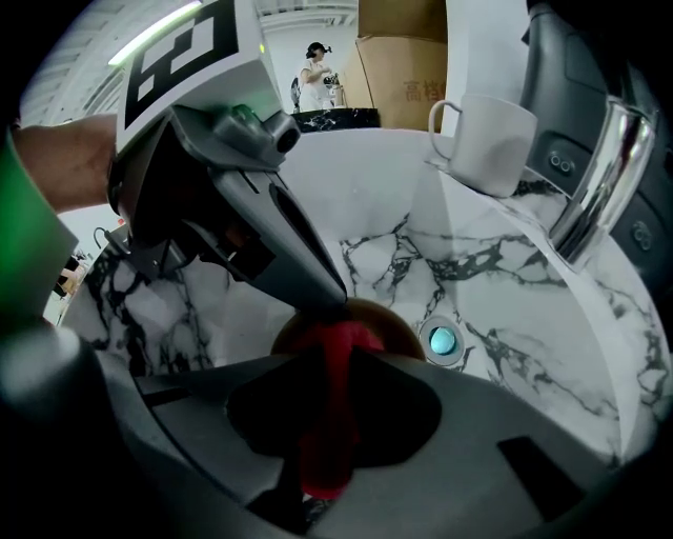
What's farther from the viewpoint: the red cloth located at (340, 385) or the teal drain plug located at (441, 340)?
the teal drain plug
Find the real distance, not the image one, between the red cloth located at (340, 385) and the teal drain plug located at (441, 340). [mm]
approximately 143 mm
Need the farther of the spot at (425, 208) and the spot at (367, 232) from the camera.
the spot at (367, 232)
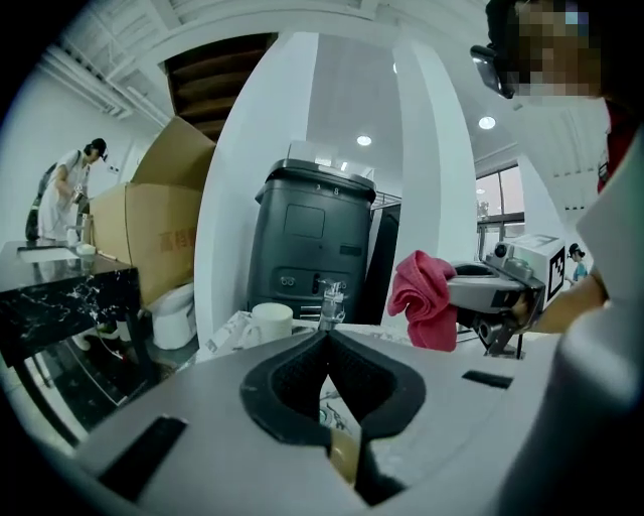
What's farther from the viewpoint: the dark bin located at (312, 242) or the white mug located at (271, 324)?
the dark bin
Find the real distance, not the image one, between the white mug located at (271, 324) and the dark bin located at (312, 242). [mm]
approximately 402 mm
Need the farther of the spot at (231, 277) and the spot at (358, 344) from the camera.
the spot at (231, 277)
